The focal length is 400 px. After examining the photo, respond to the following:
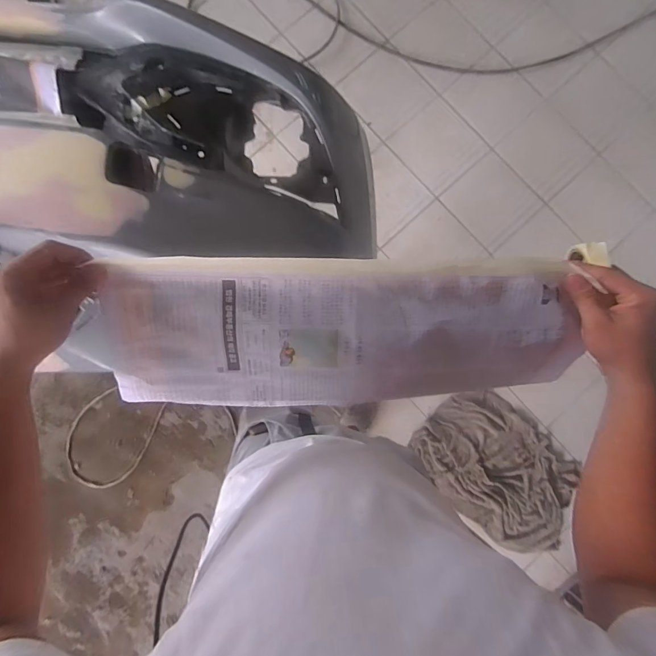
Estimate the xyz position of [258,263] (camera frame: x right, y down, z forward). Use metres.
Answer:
(-0.074, -0.069, 0.425)

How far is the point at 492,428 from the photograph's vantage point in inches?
59.81

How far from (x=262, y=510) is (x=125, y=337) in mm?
231

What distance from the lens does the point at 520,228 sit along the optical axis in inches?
63.00

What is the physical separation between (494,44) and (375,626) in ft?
6.852

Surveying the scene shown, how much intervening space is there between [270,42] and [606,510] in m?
1.884

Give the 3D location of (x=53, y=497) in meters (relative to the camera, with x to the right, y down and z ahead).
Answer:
(-1.000, 0.615, 1.451)

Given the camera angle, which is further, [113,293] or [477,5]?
[477,5]

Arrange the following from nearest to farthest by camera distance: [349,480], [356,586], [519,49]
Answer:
[356,586]
[349,480]
[519,49]

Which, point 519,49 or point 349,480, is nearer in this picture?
point 349,480

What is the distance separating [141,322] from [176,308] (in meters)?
0.042

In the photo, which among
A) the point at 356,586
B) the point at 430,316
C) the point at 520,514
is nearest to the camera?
the point at 356,586

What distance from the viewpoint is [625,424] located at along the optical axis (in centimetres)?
39.9

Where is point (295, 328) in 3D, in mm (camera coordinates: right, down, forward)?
(-35, 0, 440)

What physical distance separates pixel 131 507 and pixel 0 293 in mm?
1400

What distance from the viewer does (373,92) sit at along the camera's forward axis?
1632 mm

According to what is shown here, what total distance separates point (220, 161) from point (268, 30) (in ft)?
4.275

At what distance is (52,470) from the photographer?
147.4 centimetres

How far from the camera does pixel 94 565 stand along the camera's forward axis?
145.7cm

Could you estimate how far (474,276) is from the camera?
0.435 metres

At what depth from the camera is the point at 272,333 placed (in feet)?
1.440

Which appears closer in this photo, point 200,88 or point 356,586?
point 356,586

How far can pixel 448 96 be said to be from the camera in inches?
64.59
